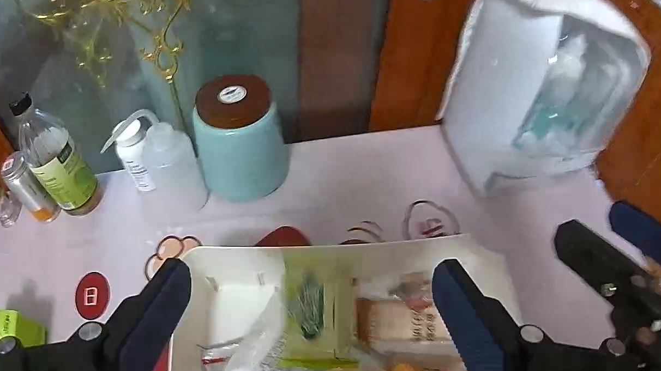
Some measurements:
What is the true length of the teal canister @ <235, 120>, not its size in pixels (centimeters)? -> 16.1 centimetres
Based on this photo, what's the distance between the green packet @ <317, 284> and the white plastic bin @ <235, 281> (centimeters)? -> 9.7 centimetres
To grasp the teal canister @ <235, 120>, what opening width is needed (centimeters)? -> 10.2 centimetres
